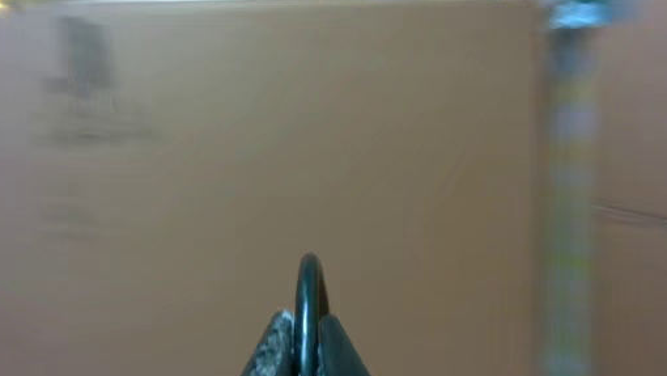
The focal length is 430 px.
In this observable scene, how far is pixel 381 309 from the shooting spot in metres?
0.577

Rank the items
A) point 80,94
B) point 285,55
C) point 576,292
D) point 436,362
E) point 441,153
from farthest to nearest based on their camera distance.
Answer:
point 576,292 → point 436,362 → point 441,153 → point 285,55 → point 80,94

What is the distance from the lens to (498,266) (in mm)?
635

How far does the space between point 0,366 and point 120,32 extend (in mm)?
369

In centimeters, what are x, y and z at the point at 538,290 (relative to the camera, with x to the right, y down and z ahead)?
(31.4, 15.7, 66.7)

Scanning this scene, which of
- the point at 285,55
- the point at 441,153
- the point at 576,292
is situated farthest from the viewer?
the point at 576,292

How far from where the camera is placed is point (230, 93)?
0.473m

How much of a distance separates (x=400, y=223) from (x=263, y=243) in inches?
7.25

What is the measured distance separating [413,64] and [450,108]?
78 millimetres

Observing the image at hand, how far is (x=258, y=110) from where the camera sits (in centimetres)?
48.5

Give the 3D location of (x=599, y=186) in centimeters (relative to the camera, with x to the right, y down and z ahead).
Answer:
(38.8, -0.2, 63.3)

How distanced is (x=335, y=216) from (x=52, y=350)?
1.135ft

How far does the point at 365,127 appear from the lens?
0.532 metres

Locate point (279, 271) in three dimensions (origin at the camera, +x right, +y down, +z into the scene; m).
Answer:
(-0.067, 0.102, 0.521)

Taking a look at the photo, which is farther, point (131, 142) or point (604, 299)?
point (604, 299)

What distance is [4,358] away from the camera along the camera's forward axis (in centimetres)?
42.7

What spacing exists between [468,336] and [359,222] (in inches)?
10.04

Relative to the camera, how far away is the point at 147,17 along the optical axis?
434 mm

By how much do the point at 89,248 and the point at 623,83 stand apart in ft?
2.287

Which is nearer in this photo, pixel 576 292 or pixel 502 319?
pixel 502 319

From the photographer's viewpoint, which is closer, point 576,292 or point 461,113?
point 461,113

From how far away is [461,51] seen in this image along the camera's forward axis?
0.560 meters

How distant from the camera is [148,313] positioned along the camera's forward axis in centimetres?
47.3
